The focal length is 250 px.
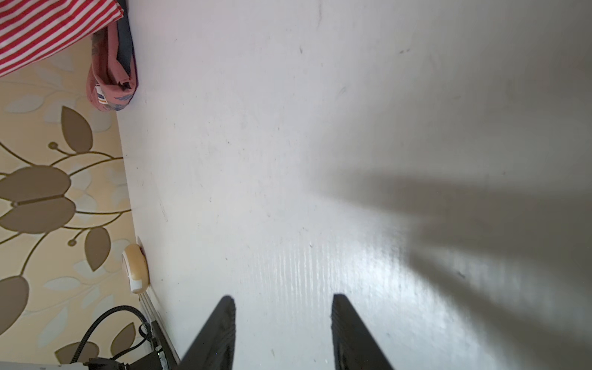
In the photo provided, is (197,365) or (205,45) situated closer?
(197,365)

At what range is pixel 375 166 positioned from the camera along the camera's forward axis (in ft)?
0.344

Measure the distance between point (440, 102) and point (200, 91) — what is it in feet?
0.581

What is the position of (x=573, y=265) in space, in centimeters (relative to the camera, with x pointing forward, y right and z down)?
(7.3, 7.2, 1.9)

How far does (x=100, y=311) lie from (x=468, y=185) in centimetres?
93.6

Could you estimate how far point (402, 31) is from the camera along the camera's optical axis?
0.086 meters

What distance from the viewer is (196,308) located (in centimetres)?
31.7

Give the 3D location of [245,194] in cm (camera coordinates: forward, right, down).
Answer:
(17.8, -3.6, 0.6)

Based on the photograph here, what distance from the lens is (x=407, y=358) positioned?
4.46 inches

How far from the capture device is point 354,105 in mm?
105

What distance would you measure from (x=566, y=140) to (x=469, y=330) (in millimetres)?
63

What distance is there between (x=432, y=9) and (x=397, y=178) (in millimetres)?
53

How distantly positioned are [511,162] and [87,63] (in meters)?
0.835

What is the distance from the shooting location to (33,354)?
61.1 cm

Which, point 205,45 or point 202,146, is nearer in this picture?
point 205,45

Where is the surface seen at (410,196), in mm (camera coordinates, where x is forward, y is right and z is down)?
(98, 42, 3)

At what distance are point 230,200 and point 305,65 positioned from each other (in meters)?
0.116

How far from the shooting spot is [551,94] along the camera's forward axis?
67 mm

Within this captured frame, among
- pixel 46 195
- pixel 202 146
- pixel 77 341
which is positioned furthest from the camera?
pixel 77 341

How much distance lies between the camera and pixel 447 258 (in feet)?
0.308

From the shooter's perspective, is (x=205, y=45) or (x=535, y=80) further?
(x=205, y=45)

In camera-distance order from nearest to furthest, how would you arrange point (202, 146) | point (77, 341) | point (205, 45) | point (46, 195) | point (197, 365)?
point (197, 365)
point (205, 45)
point (202, 146)
point (46, 195)
point (77, 341)

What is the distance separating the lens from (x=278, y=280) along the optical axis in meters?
0.168
